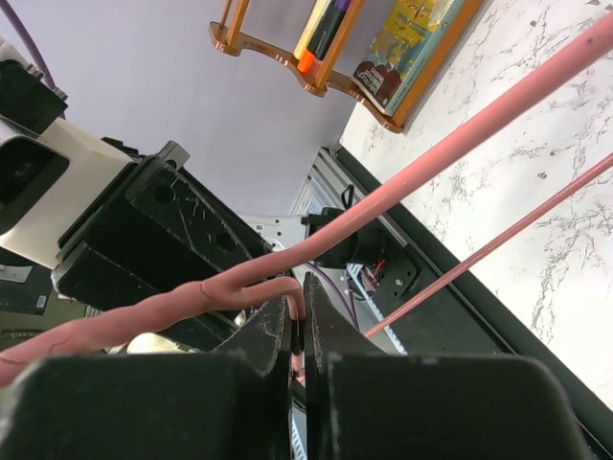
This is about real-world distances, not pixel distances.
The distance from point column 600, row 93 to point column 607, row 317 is 9 inches.
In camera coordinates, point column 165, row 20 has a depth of 24 inches.
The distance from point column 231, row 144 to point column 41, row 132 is 26 inches.
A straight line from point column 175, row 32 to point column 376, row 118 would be 14 inches long.
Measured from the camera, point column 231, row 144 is 30 inches away.
